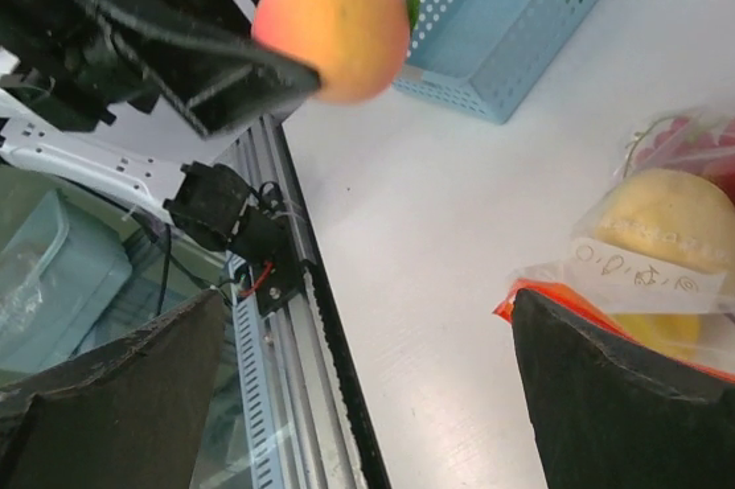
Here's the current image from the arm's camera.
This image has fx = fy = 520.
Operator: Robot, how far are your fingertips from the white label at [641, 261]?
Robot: That's about 19.2 centimeters.
